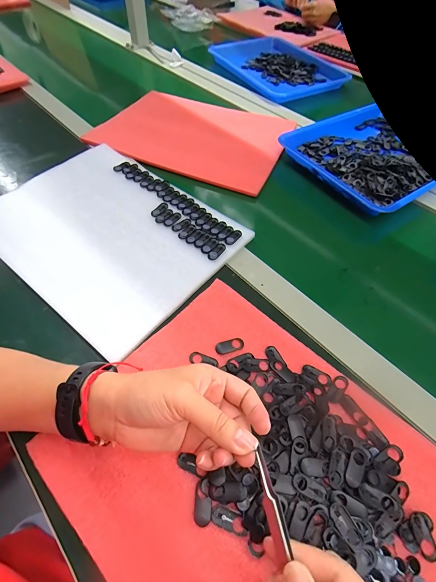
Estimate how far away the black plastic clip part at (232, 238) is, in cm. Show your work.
Edges: (225, 244), (240, 230)
True size ≈ 2.8 cm
Apparent size = √((240 - 225)² + (244 - 230)²) = 21 px
Focal length ≈ 300 px
Distance = focal length · true size / apparent size = 300 · 2.8 / 21 = 40.0 cm
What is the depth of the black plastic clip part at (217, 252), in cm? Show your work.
Edges: (223, 244), (209, 259)
True size ≈ 2.8 cm
Apparent size = √((223 - 209)² + (259 - 244)²) = 21 px
Distance = focal length · true size / apparent size = 300 · 2.8 / 21 = 40.0 cm
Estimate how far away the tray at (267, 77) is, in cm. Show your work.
Edges: (208, 48), (350, 78)
True size ≈ 40.4 cm
Apparent size = √((350 - 208)² + (78 - 48)²) = 145 px
Distance = focal length · true size / apparent size = 300 · 40.4 / 145 = 83.6 cm
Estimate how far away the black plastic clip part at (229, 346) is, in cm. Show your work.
Edges: (215, 350), (243, 342)
True size ≈ 3.3 cm
Apparent size = √((243 - 215)² + (350 - 342)²) = 29 px
Distance = focal length · true size / apparent size = 300 · 3.3 / 29 = 34.1 cm
